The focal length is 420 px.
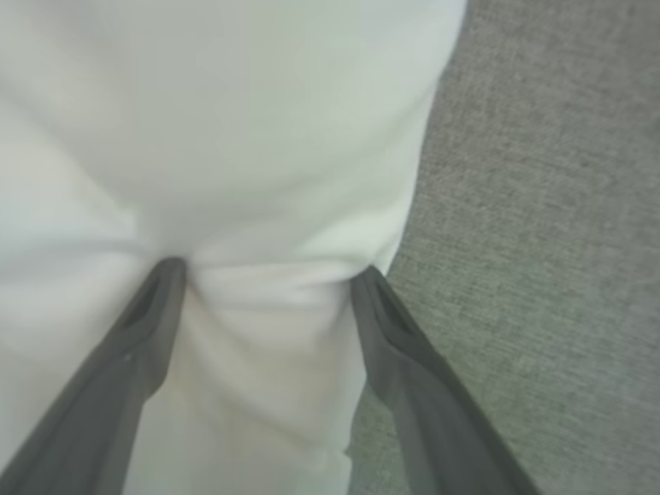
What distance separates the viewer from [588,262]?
0.101 m

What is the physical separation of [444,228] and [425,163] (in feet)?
0.050

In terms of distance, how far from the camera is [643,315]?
10.3 centimetres

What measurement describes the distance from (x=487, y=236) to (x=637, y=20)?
5.3 centimetres

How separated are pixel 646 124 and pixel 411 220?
5.1cm

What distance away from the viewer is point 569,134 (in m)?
0.098

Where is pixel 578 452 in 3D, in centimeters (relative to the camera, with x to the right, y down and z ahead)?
(5.6, 4.7, 10.9)

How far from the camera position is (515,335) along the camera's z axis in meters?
0.104

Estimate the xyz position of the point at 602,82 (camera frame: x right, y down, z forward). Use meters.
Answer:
(0.056, -0.034, 0.096)

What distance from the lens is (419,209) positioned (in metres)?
0.100

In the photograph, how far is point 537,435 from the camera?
10.8cm

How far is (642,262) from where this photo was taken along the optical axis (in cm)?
10.1

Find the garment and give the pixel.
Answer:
[131, 99]

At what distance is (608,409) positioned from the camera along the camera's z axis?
10.7 centimetres

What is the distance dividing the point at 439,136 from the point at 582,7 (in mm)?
38
